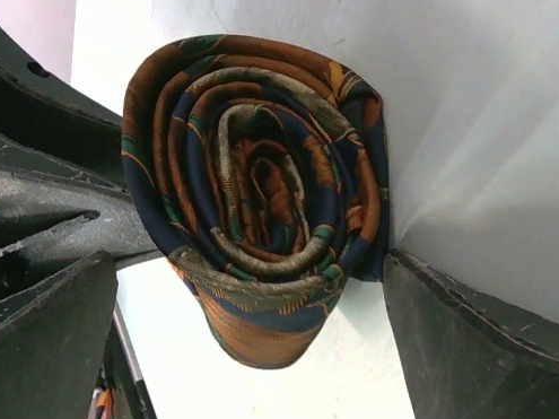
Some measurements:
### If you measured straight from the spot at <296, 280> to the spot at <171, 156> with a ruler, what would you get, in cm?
4.7

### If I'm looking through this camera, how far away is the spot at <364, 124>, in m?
0.148

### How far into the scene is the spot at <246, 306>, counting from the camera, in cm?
12.7

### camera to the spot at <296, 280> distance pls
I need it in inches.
5.1

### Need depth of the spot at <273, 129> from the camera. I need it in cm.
14.0

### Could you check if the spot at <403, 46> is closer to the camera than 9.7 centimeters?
no

